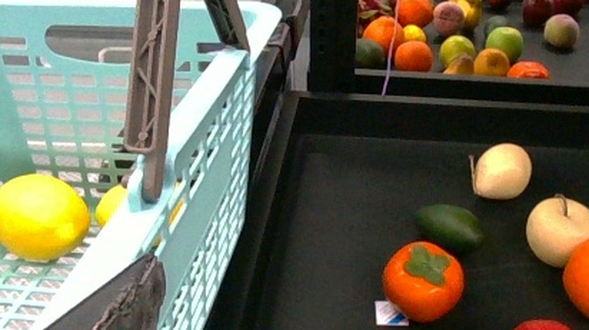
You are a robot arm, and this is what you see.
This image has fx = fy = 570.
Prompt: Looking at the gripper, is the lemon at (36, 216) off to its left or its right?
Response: left

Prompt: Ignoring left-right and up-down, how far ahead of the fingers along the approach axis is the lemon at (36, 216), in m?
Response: 0.278

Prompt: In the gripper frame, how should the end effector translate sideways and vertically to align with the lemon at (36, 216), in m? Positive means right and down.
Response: -0.240, 0.185

